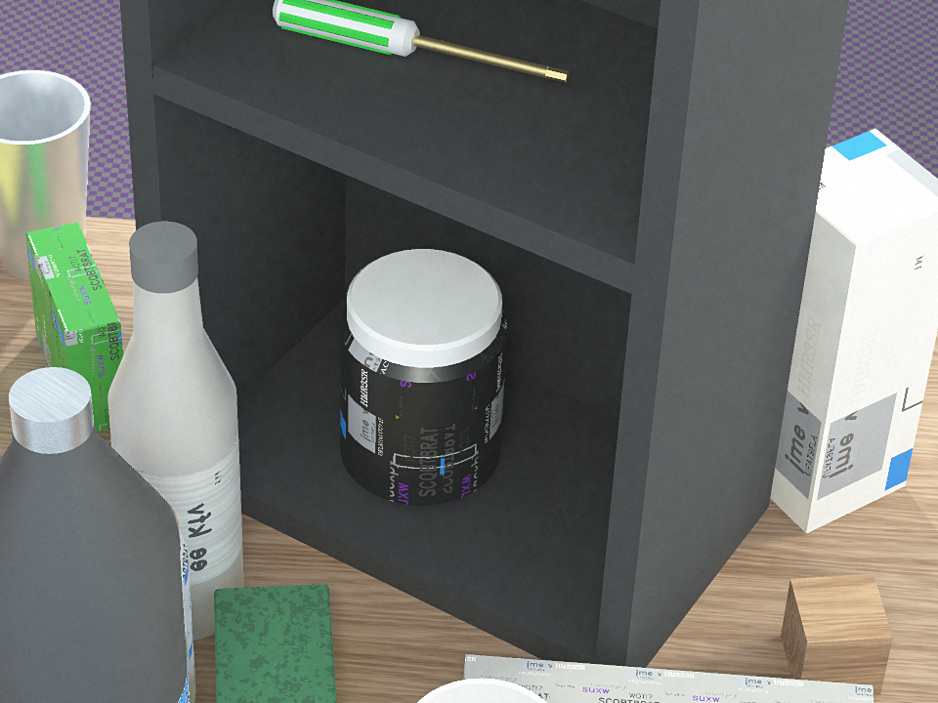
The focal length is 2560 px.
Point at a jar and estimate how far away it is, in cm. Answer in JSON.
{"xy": [422, 377], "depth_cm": 125.3}
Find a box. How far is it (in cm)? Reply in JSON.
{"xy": [74, 311], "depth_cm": 133.3}
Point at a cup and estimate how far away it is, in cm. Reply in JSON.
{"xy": [40, 166], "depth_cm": 140.0}
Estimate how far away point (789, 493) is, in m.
1.333
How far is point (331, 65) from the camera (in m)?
1.173
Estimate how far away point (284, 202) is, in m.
1.332
